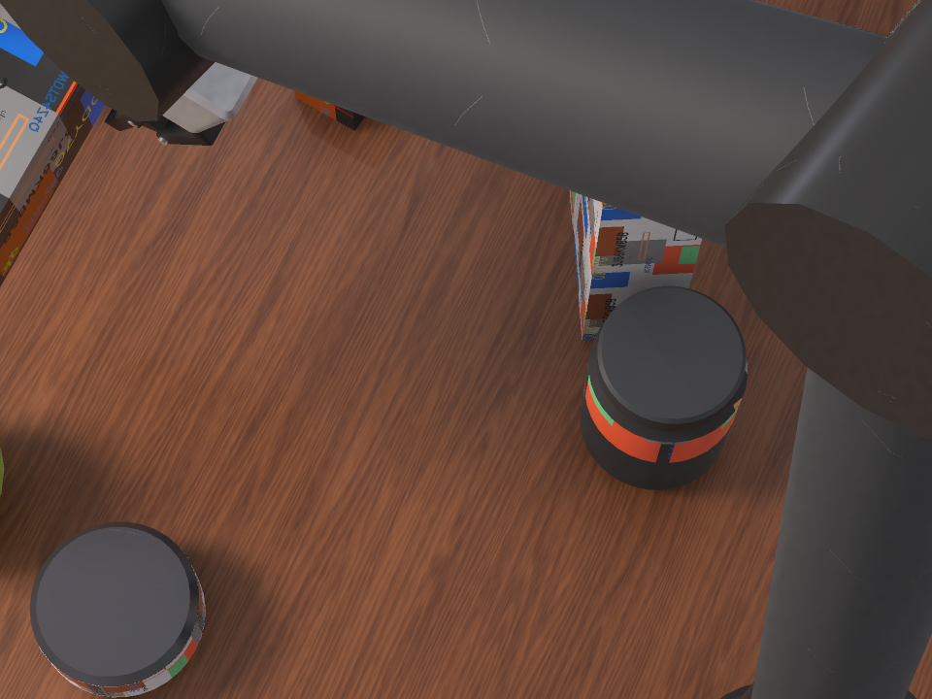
Now find how far pixel (45, 620) is from the jar @ (662, 387). Measure in m.
0.328 meters.
In this picture, how far from the camera is the jar @ (662, 387) (m)?
0.950 meters.
Say the depth of the can @ (117, 609). Measure in m.
0.977 meters.
How far away does pixel (470, 587) sit from the point where this was shot (m)?
1.018 meters.
Judge whether pixel (45, 620) lies more than 0.48 meters away from the camera. Write 1 for yes and 0 for no.
1
Of pixel (855, 5) and pixel (465, 42), which is a longer way from the camera?
Pixel (855, 5).
Camera-to-pixel (582, 376) range (m)?
1.062 meters.
Is the camera more than 0.5 meters away from pixel (154, 569)? Write 1 for yes and 0 for no.
1
